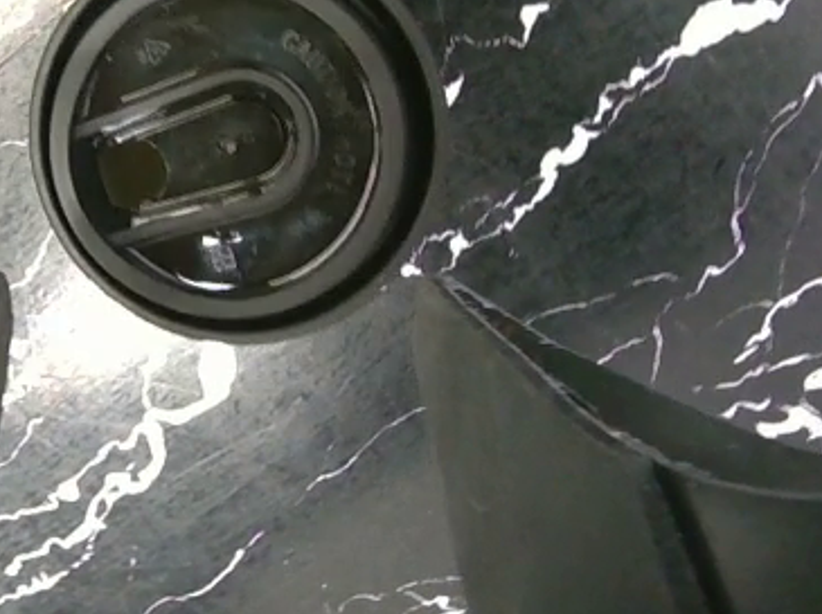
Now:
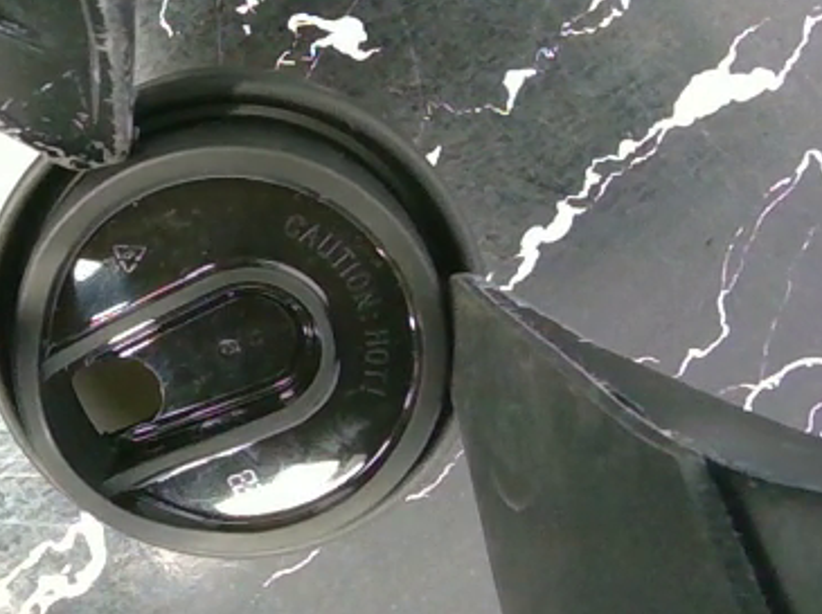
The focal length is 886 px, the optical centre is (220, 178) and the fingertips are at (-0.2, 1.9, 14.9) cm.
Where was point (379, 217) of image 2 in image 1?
[363, 45]
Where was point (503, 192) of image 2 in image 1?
[521, 117]
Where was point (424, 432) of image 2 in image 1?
[375, 232]
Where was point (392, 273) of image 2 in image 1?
[364, 89]
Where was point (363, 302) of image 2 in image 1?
[338, 112]
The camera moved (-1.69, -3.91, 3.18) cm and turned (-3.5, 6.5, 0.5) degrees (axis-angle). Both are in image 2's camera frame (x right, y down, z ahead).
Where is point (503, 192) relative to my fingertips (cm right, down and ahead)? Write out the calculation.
Same point in image 1: (521, 117)
Lens distortion: small
Corrected for the turn = (521, 117) rotated by (3.5, -6.5, -0.5) degrees = (413, 63)
Disparity in y = 63 − 192 = -129 px
Pixels from centre = 63 − 178 = -115 px
Depth = (focal length × move down − pixels from centre × move ahead) ÷ disparity = (886 × (-3.91) − (-115) × 3.18) ÷ (-129) = (-3464.26 − (-365.7)) ÷ (-129) = -3098.56 ÷ (-129) = 24.0 cm
Right of the camera = (x − centre x) × depth ÷ focal length = (503 − 220) × 24.0 ÷ 886 = 7.7 cm
Down from the camera = (y − centre y) × depth ÷ focal length = (192 − 178) × 24.0 ÷ 886 = 0.4 cm
From the fingertips = (right, down, depth) − fingertips = (7.7, 0.4, 24.0) − (-0.2, 1.9, 14.9) = (7.9, -1.5, 9.1) cm
Is that point where the fingertips would close? no
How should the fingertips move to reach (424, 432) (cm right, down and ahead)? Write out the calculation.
Same point in image 1: (375, 232)
Lens distortion: small
Corrected for the turn = (375, 232) rotated by (3.5, -6.5, -0.5) degrees = (273, 177)
Disparity in y = 177 − 432 = -255 px
Pixels from centre = 177 − 178 = -1 px
Depth = (focal length × move down − pixels from centre × move ahead) ÷ disparity = (886 × (-3.91) − (-1) × 3.18) ÷ (-255) = (-3464.26 − (-3.18)) ÷ (-255) = -3461.08 ÷ (-255) = 13.6 cm
Right of the camera = (x − centre x) × depth ÷ focal length = (424 − 220) × 13.6 ÷ 886 = 3.1 cm
Down from the camera = (y − centre y) × depth ÷ focal length = (432 − 178) × 13.6 ÷ 886 = 3.9 cm
From the fingertips = (right, down, depth) − fingertips = (3.1, 3.9, 13.6) − (-0.2, 1.9, 14.9) = (3.3, 2.0, -1.3) cm
Is that point where the fingertips would close? maybe
